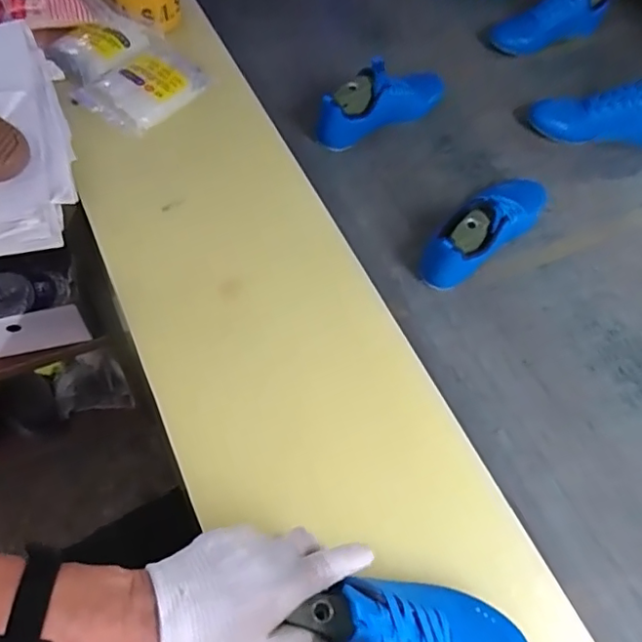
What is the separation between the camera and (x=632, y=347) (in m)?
0.709

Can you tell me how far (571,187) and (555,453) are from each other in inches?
16.79

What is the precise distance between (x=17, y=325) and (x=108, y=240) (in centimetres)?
26.3

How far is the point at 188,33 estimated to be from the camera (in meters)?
0.823

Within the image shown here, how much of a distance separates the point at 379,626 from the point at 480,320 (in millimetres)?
414

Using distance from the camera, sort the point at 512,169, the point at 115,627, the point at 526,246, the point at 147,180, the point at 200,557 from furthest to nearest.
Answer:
the point at 512,169
the point at 526,246
the point at 147,180
the point at 200,557
the point at 115,627

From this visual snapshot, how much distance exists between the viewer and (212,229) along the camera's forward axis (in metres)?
0.625

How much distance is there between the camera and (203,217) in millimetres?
634

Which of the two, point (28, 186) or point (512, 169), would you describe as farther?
point (512, 169)

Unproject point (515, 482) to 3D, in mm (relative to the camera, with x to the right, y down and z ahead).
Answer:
(197, 167, 578)

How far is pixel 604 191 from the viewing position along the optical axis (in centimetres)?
87.3

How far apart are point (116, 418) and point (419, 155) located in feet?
2.607

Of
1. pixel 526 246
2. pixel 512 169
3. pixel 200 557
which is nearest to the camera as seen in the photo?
pixel 200 557

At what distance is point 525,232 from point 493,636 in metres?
0.527

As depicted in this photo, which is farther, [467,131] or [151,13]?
[467,131]

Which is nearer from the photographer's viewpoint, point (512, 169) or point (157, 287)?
point (157, 287)

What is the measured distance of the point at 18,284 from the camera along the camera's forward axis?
0.767 metres

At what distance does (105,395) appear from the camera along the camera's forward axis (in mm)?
1132

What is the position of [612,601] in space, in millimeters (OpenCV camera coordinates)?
(271, 264, 529)

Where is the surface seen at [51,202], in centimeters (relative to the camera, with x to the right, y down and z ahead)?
(-30.3, -13.2, 60.3)

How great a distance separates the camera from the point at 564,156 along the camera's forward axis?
0.889 meters

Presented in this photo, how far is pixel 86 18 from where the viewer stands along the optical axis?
30.15 inches

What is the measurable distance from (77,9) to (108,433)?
775mm
